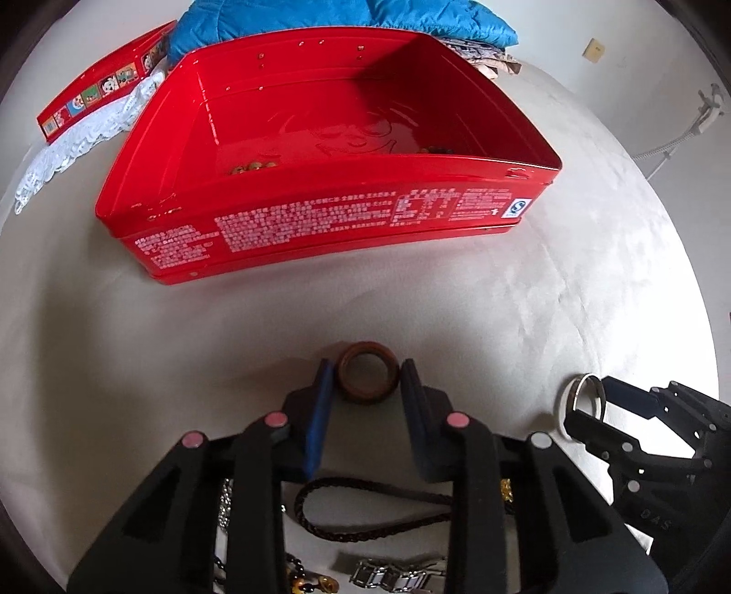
Q1. For this image, determine the depth of the point at x=521, y=329. Use centimeters. Just the number.
A1. 15.3

Q2. How far apart are the point at x=465, y=368 and the point at x=302, y=230 in real space, point to point? Use centimeters. Just the number.
A2. 10.9

Q3. Can you tell how far the point at x=302, y=230 is from the camera? Use centimeters. Just the number.
A3. 12.9

Q4. What's the depth of the point at x=527, y=231 in this frame? Use centimeters. Just the number.
A4. 18.4

Q5. 20cm — is the point at x=523, y=402 closer than that to the camera?
A5. yes

Q6. Quick one: depth of the point at x=423, y=368? Use centimeters. Just the number.
A6. 13.8

Q7. Distance from the point at x=523, y=402 to the point at x=527, y=231? Use centimeters. Just the number.
A7. 12.5

Q8. Please tell me the depth of the point at x=454, y=285 as seen from the camera. Use centimeters. Just the number.
A8. 15.8

